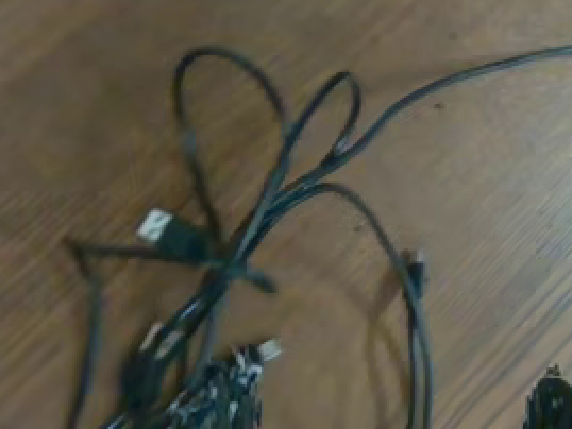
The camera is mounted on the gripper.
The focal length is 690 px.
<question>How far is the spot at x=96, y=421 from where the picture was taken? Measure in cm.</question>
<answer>30.3 cm</answer>
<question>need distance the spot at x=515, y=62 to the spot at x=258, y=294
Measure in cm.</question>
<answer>16.7 cm</answer>
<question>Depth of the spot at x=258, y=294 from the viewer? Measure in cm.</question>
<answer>31.1 cm</answer>
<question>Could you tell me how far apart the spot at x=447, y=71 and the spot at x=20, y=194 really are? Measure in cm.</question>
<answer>19.8 cm</answer>
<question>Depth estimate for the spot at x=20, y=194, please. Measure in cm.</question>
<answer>31.2 cm</answer>
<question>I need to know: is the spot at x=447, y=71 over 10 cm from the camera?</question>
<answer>yes</answer>
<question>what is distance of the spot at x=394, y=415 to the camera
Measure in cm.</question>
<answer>30.7 cm</answer>
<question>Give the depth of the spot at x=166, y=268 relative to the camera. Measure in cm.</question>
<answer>31.0 cm</answer>
